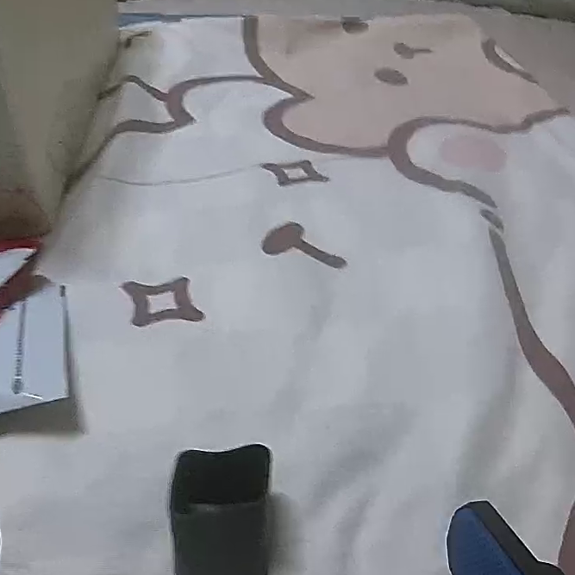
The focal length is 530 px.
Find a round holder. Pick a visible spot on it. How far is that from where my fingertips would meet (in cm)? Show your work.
Where the fingertips would meet: pixel (230, 498), depth ≈ 12.9 cm
Round holder: pixel (219, 492), depth ≈ 11.9 cm
Ahead = object depth - fingertip depth = 11.9 - 12.9 = -1.0 cm
Right of the fingertips ≈ -0.3 cm
Down from the fingertips ≈ -0.4 cm
Distance = sqrt(ahead^2 + right^2 + down^2) = sqrt((-1.0)^2 + (-0.3)^2 + (-0.4)^2) = 1.1 cm
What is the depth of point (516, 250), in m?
0.207
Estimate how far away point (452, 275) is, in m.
0.198
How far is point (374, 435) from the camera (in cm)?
15.4
